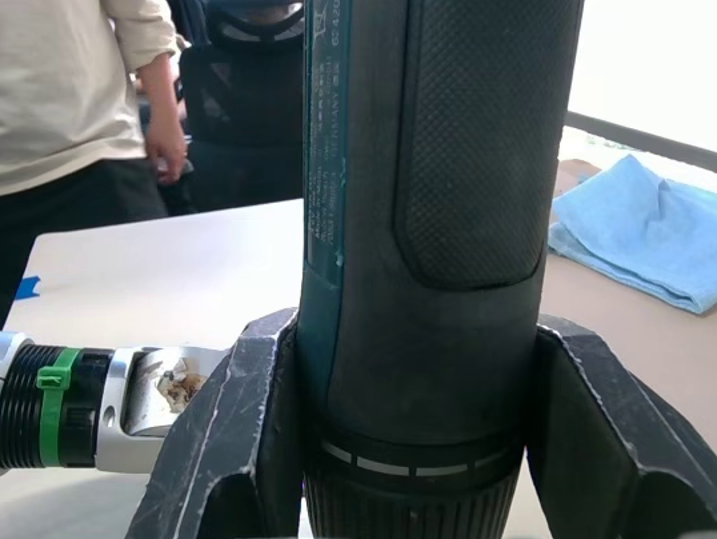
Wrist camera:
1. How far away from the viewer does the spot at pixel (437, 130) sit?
6.1 cm.
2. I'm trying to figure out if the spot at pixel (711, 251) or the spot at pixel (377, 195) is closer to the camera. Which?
The spot at pixel (377, 195).
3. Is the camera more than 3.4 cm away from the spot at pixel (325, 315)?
Yes.
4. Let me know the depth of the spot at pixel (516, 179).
6.4 cm.
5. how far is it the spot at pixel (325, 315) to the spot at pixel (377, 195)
1.9 cm.
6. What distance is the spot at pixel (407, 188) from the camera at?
6.3 cm.
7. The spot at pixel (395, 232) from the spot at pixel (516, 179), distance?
1.6 cm.
